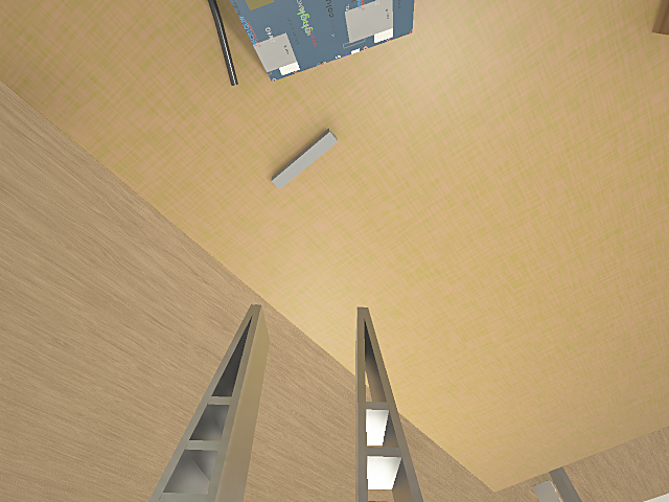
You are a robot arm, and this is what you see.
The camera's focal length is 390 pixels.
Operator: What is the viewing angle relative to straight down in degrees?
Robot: ~36 deg
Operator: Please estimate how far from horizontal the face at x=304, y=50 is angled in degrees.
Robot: ~43 deg
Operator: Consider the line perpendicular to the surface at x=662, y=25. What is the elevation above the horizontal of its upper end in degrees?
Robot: ~0 deg
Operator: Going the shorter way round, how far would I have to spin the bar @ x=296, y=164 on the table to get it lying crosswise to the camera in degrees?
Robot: ~39 deg
